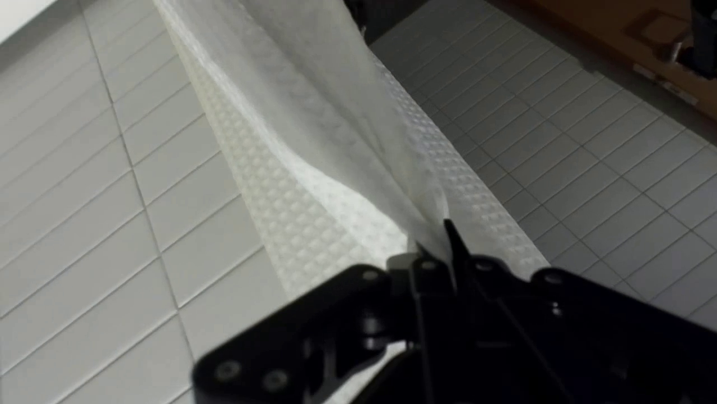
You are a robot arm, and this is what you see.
Input: What's the depth of the spot at pixel column 246, row 223 in this frame? Roughly is fine. Use a full sentence.
Output: The camera is separated from the spot at pixel column 246, row 223 by 43 centimeters.
Input: Please report the distance between the lens and the spot at pixel column 520, row 76. Roughly is fine. Use a full sentence.
Output: From where the picture was taken, the spot at pixel column 520, row 76 is about 155 centimeters away.
Input: For this photo, is the spot at pixel column 167, row 290 or the spot at pixel column 252, row 350 closer to the camera? Use a full sentence.
Output: Comparing how far the spot at pixel column 167, row 290 and the spot at pixel column 252, row 350 are from the camera, the nearer is the spot at pixel column 252, row 350.
Input: What is the distance between the spot at pixel column 373, row 49 and the spot at pixel column 246, row 223, measured point to point? Roughly is fine. Use a full sentence.
Output: The distance from the spot at pixel column 373, row 49 to the spot at pixel column 246, row 223 is 161 centimeters.
